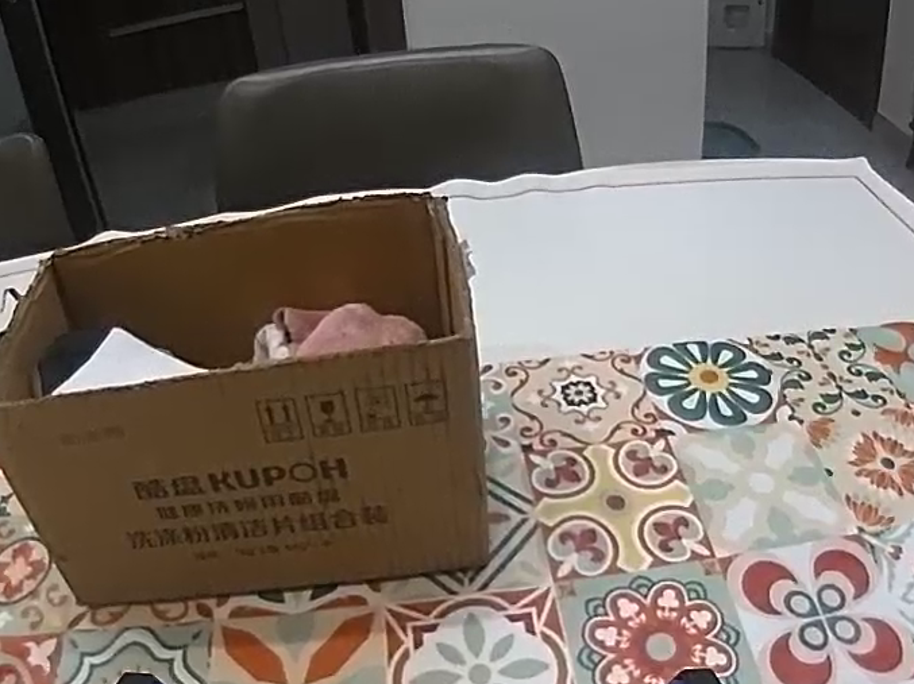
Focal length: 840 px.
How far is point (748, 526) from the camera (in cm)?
44.8
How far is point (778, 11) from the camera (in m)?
3.141
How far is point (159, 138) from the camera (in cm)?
299.6
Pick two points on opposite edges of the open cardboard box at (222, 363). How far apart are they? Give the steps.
Actual size ≈ 21.2 cm
Endpoints: (206, 217), (248, 594)
Apparent size = √((248 − 206)² + (594 − 217)²) = 379 px
